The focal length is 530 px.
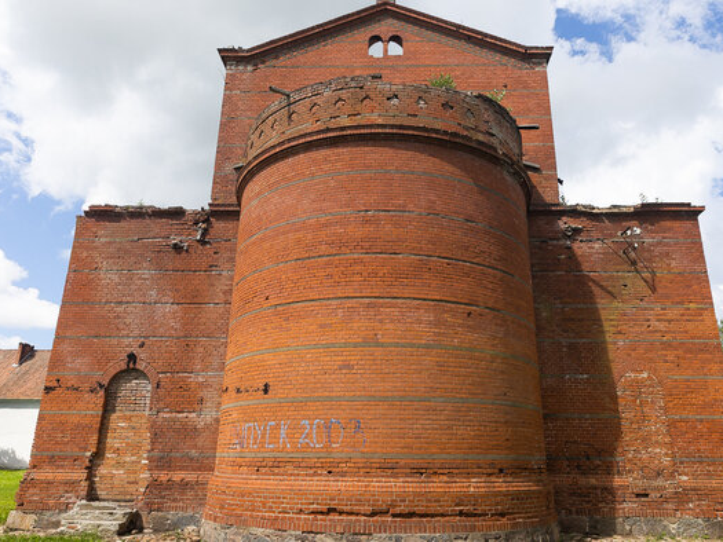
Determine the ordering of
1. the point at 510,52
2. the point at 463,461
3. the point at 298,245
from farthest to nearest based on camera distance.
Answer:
the point at 510,52 → the point at 298,245 → the point at 463,461

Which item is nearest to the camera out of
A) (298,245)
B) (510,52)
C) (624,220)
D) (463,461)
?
(463,461)

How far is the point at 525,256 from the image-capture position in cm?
1079

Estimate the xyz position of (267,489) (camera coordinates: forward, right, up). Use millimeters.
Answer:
(8367, -1473, -3445)

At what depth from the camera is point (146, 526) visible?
1091 cm

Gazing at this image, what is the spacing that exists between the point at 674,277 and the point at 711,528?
5367mm

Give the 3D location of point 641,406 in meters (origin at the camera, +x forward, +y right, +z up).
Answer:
(11.19, 6.05, -2.93)

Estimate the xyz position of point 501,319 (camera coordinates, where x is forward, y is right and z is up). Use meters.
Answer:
(9.40, 2.53, -0.88)

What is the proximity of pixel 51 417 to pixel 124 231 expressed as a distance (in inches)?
179

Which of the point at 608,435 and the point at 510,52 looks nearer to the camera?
the point at 608,435

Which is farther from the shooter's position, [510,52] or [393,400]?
[510,52]

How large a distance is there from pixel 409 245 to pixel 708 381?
762 cm

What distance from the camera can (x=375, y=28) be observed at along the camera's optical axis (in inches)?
621

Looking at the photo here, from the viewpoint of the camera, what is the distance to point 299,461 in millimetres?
8303

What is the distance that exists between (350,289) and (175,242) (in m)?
6.02

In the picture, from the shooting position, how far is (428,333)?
8.68m

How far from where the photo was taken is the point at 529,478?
884 cm

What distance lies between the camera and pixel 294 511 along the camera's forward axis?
801cm

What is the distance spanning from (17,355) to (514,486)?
41.1 meters

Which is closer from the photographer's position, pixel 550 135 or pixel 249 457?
pixel 249 457

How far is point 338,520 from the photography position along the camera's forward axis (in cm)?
775

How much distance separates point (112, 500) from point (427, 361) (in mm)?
7675

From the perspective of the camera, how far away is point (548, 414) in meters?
11.2
